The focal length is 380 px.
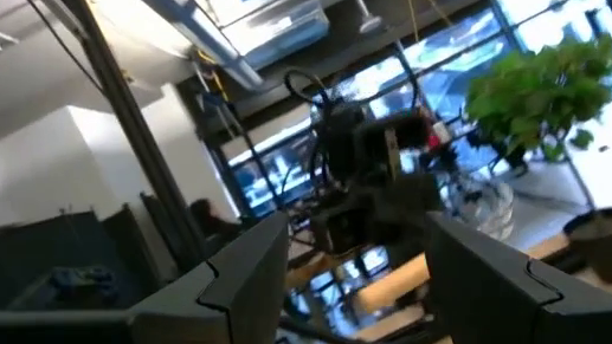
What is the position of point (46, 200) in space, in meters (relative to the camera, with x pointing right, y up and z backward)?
(-2.389, -0.261, -3.678)

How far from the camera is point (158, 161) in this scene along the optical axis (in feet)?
2.435

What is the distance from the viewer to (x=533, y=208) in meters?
3.256

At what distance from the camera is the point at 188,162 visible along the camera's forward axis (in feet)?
14.918

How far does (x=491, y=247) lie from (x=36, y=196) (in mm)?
4395

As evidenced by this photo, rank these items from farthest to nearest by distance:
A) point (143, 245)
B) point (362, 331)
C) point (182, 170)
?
point (182, 170) → point (143, 245) → point (362, 331)

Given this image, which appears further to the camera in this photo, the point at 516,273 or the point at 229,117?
the point at 229,117

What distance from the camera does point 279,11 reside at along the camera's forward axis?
165.19 inches

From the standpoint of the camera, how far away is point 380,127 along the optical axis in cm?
32.0

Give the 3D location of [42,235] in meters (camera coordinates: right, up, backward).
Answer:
(-1.829, -0.443, -2.769)

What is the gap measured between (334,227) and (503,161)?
4607 mm

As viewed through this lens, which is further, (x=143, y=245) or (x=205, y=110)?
(x=205, y=110)

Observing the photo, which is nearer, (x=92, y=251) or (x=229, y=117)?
(x=92, y=251)

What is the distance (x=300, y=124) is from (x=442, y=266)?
192.15 inches

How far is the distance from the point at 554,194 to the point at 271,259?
389.9cm

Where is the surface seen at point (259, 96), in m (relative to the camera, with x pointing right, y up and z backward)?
(-0.577, 0.958, -4.910)

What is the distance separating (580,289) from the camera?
0.208 ft

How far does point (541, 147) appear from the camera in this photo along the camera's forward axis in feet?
1.885

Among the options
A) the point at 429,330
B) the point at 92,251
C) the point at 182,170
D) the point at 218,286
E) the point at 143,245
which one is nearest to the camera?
the point at 218,286

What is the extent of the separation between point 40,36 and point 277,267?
387.6cm

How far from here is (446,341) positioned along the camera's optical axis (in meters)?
0.700

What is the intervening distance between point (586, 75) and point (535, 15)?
495.7 centimetres

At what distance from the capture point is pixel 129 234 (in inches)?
144.85
